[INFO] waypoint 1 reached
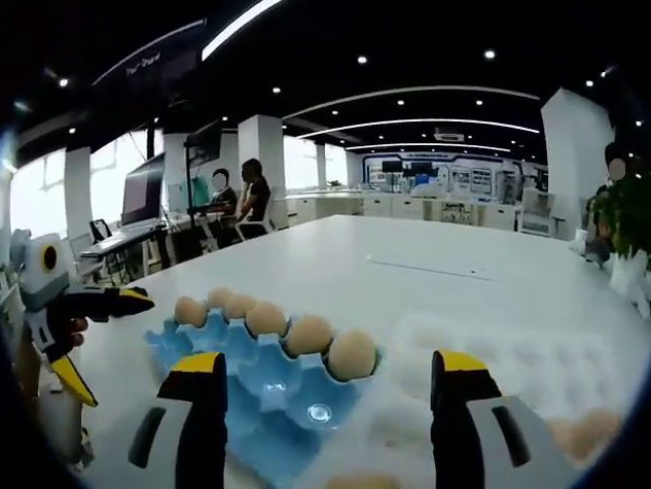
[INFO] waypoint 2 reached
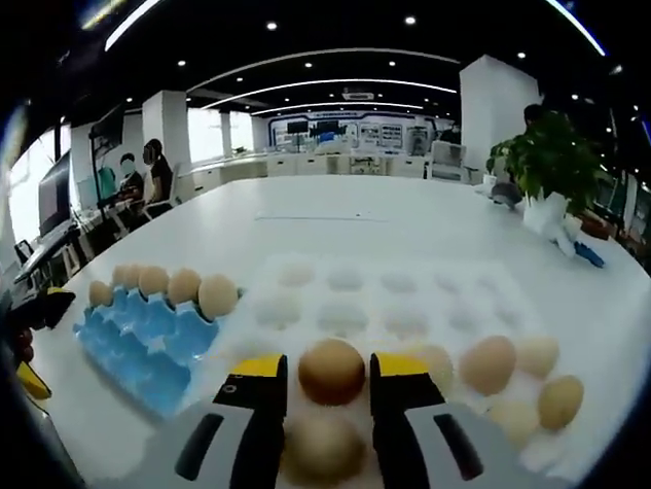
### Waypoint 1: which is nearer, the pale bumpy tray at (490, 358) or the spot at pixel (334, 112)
pale bumpy tray at (490, 358)

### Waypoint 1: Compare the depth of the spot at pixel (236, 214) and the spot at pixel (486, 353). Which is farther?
spot at pixel (236, 214)

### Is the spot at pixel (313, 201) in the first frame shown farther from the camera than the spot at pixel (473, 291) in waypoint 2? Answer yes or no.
Yes

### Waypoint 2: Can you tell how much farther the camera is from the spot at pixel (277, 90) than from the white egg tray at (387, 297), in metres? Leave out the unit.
4.68

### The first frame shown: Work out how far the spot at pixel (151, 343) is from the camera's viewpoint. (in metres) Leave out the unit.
0.17

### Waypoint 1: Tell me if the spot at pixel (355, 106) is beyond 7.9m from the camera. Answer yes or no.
No

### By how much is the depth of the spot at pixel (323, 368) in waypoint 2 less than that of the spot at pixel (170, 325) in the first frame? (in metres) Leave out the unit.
0.11

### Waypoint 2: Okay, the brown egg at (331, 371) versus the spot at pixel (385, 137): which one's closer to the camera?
brown egg at (331, 371)

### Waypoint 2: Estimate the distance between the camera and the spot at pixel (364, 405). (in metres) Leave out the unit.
0.10

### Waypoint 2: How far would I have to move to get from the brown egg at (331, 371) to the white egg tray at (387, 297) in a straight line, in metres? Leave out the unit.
0.11

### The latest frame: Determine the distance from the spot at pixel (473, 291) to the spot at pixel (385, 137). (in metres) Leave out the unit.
6.89

